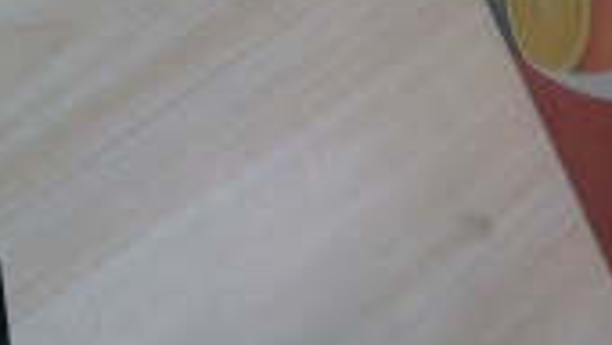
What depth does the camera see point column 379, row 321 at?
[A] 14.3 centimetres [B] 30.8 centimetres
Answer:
[A]
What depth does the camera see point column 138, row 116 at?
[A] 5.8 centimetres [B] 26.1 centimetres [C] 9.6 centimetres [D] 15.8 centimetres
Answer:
[D]
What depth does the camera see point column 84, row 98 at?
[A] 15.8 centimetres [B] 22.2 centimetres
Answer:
[A]
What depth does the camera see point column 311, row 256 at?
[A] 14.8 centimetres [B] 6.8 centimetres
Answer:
[A]
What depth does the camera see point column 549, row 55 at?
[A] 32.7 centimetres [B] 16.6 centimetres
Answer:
[B]
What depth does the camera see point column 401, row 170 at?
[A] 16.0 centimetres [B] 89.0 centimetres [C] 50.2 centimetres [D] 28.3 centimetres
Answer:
[A]
